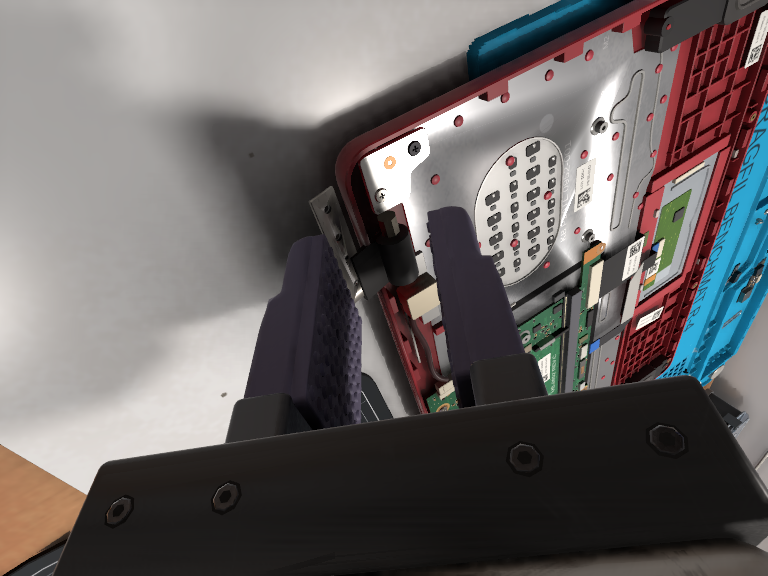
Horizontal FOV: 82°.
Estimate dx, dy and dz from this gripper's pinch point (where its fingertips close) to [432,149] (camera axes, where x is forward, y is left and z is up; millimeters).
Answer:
(8, -13, 39)

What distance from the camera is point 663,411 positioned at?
59 mm

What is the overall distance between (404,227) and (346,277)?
0.96 inches

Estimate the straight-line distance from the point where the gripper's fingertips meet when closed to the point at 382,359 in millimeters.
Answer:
73

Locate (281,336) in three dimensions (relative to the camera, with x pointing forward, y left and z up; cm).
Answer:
(9.5, 2.2, -1.0)

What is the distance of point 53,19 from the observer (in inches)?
3.45

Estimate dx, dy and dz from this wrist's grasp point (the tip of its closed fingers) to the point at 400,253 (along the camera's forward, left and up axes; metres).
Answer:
(0.008, -0.003, 0.006)

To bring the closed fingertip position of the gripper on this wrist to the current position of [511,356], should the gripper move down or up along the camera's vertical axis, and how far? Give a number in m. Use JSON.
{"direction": "down", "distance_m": 0.017}

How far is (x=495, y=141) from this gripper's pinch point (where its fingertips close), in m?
0.06

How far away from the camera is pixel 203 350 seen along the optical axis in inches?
5.77

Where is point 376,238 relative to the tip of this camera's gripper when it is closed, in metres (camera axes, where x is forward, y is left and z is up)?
(0.009, 0.004, 0.011)

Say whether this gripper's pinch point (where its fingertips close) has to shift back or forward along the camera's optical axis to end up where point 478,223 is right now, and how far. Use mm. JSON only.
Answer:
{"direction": "forward", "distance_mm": 37}

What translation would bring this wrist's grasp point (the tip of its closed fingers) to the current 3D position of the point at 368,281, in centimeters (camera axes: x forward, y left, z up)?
(1.4, 0.7, -0.3)

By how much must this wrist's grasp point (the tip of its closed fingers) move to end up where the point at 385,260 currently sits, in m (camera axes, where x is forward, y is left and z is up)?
(0.012, 0.002, 0.004)

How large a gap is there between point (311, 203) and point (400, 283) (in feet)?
0.14

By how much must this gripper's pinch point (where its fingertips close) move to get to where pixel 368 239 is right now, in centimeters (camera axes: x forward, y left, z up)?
(0.6, 0.7, 1.0)

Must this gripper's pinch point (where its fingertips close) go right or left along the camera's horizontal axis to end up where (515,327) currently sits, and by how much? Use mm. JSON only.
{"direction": "right", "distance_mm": 23}

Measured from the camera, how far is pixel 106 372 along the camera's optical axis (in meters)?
0.13

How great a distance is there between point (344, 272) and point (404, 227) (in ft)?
0.08

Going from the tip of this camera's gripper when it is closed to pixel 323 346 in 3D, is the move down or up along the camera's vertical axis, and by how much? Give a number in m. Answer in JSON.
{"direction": "down", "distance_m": 0.018}
